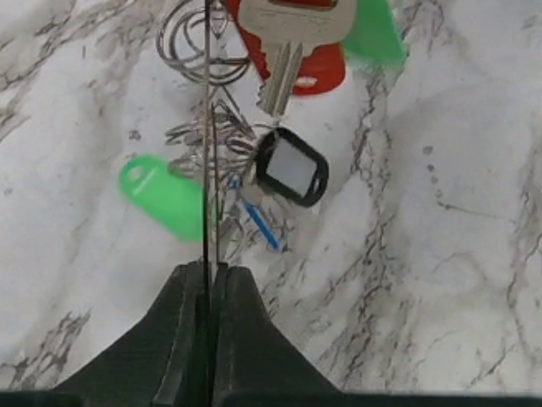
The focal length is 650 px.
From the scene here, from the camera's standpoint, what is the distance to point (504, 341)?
1.103 ft

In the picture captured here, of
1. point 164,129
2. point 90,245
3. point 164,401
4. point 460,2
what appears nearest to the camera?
point 164,401

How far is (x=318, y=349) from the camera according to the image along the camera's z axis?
0.325 meters

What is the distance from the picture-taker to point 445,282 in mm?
346

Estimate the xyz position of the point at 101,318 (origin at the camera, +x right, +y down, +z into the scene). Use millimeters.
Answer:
(-85, 57, 320)

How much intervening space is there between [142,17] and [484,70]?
0.701ft

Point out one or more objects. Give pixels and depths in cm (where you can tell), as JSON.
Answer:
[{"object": "keys", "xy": [281, 43], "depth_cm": 15.2}, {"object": "desk", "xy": [537, 225], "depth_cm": 36.4}, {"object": "keyring", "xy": [233, 141]}]

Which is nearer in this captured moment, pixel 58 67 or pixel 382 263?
pixel 382 263

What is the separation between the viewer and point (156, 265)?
0.334 meters

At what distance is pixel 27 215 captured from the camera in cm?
33.8

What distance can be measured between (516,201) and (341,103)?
0.113 meters

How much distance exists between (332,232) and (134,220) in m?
0.106

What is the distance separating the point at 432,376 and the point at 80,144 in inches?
8.79

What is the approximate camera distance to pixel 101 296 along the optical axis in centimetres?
32.5

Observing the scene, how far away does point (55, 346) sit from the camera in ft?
1.026

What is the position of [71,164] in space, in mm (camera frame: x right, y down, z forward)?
(-110, -21, 352)

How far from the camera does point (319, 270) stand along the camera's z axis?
34.2 cm

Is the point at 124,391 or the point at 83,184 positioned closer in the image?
the point at 124,391
